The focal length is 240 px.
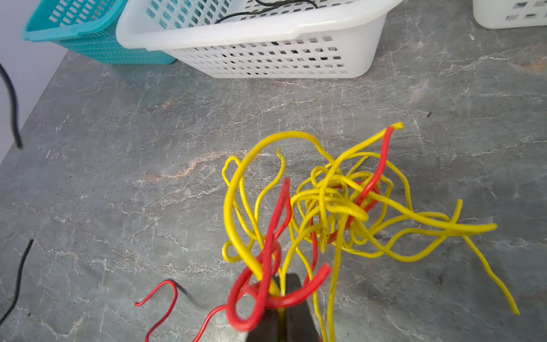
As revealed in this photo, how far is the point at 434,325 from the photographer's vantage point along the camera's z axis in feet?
0.514

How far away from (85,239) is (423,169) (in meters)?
0.388

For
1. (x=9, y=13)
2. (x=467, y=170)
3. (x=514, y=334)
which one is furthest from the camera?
(x=9, y=13)

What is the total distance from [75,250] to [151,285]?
0.147 metres

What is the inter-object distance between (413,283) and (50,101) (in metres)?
0.680

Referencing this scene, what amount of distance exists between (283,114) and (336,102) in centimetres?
5.6

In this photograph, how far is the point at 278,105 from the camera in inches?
10.06

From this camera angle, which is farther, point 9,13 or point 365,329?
point 9,13

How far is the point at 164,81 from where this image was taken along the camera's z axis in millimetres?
356

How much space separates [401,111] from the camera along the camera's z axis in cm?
19.9

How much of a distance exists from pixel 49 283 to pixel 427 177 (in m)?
0.444

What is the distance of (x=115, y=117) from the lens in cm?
38.2

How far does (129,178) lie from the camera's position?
323 millimetres

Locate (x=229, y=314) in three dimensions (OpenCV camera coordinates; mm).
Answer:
(-13, 41, 79)

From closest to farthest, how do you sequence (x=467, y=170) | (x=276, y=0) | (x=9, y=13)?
(x=467, y=170), (x=276, y=0), (x=9, y=13)

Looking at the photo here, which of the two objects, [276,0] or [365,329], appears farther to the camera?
[276,0]

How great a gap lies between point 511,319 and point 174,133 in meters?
0.338

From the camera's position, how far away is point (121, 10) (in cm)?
25.0

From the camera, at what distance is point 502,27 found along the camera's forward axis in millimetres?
174

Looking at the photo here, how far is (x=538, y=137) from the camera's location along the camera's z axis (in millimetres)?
157

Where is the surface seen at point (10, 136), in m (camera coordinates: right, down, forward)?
(-0.554, -0.071, 0.525)

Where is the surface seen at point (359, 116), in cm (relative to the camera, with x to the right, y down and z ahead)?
(7.8, -4.7, 21.4)

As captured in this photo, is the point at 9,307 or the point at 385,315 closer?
the point at 385,315
